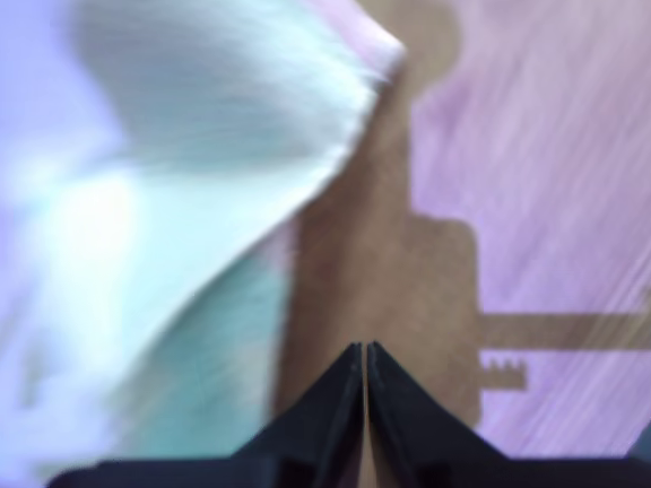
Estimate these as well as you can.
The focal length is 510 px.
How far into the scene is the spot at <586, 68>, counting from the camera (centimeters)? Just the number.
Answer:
13.8
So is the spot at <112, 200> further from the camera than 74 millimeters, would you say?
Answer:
yes
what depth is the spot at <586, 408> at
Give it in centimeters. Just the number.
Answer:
14.7
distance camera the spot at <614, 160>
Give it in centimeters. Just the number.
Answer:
13.9
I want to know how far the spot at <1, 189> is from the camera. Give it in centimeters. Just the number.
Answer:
15.7
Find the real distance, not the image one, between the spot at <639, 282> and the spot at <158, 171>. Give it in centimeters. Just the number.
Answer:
14.2
